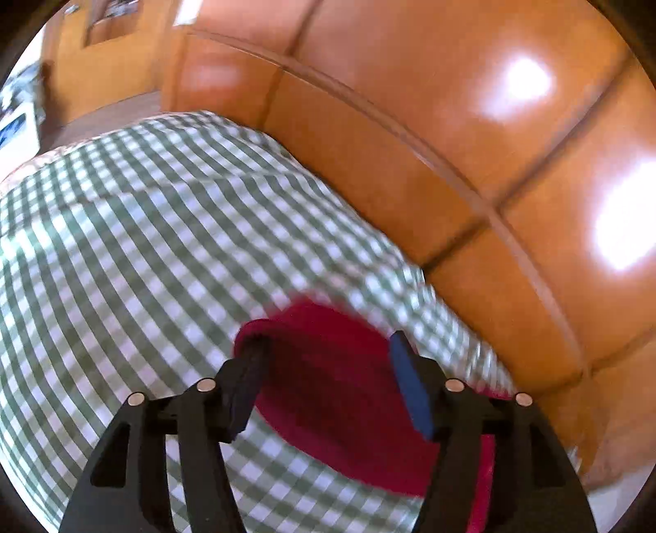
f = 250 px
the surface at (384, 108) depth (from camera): 30.6 centimeters
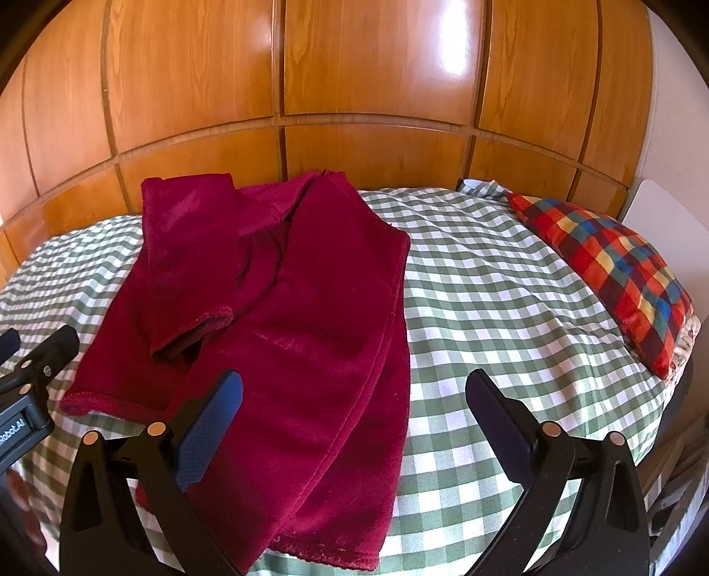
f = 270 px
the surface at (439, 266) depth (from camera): 32.4 centimeters
